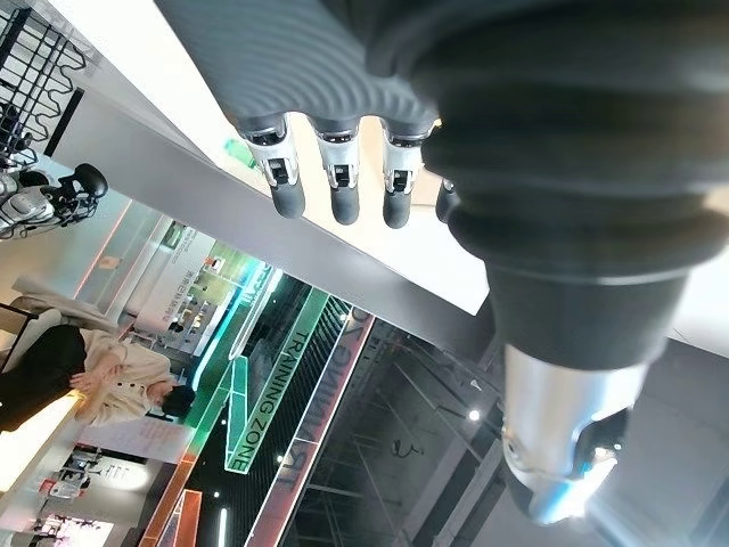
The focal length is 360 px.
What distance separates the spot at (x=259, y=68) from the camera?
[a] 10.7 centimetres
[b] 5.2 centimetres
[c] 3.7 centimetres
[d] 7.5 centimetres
[d] 7.5 centimetres
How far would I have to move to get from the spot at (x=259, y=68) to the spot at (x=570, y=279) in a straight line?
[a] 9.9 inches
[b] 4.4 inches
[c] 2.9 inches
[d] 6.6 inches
[c] 2.9 inches
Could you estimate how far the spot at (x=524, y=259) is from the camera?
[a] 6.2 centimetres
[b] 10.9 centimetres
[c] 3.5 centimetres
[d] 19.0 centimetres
[a] 6.2 centimetres
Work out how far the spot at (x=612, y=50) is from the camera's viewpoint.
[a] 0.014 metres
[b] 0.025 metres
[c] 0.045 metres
[c] 0.045 metres
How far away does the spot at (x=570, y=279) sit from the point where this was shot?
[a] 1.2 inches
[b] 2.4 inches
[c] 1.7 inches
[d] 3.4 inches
[b] 2.4 inches
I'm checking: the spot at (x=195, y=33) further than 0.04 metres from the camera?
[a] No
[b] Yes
[b] Yes
